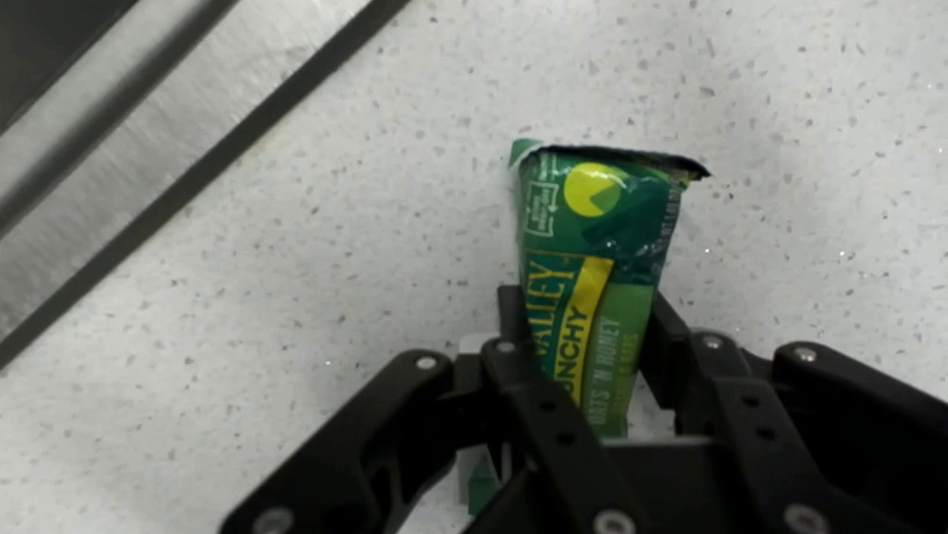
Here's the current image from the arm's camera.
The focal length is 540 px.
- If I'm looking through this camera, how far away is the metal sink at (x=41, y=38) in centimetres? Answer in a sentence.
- The metal sink at (x=41, y=38) has a depth from the camera of 16.2 cm.
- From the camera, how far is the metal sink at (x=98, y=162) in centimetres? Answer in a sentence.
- The distance between the camera and the metal sink at (x=98, y=162) comes out to 16.2 cm.
